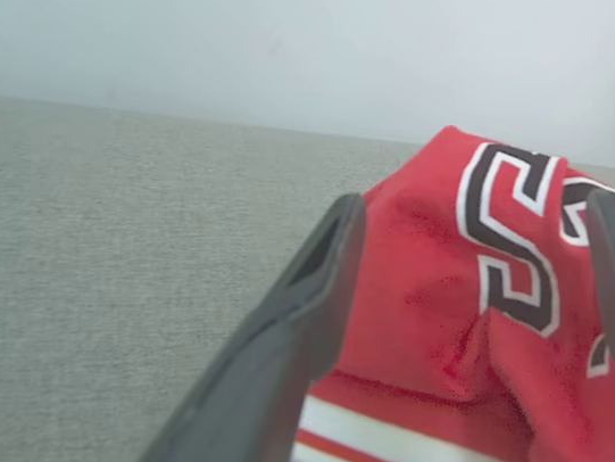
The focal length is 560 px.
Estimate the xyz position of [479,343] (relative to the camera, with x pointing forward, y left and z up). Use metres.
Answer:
(0.132, -0.042, -0.028)

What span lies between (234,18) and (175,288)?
0.315 m

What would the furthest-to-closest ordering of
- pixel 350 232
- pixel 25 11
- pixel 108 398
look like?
pixel 25 11 → pixel 108 398 → pixel 350 232

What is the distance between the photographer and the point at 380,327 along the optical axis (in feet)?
0.465

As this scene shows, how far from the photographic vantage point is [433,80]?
557 mm

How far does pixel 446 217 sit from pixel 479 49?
0.472 meters

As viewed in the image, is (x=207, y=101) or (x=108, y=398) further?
(x=207, y=101)

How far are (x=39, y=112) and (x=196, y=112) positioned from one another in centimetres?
19.7

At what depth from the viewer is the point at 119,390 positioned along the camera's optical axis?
21.2 centimetres

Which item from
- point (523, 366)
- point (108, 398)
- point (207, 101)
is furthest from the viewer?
point (207, 101)

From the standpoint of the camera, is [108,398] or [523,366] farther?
[108,398]

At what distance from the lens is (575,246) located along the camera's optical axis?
115mm

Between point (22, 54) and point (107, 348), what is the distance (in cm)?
35.0

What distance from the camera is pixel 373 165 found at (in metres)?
0.379

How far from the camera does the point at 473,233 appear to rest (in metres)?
0.130

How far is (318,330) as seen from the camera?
0.281 ft

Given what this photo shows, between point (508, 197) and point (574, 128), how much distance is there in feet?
1.935

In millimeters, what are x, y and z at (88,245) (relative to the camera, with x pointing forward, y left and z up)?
(263, 89, -5)

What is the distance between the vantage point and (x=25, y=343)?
8.70 inches

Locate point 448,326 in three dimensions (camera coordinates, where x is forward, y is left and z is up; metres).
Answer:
(0.137, -0.035, -0.024)

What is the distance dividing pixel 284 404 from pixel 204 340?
162 mm

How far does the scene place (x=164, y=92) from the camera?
52.5 centimetres

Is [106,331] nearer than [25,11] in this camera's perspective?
Yes
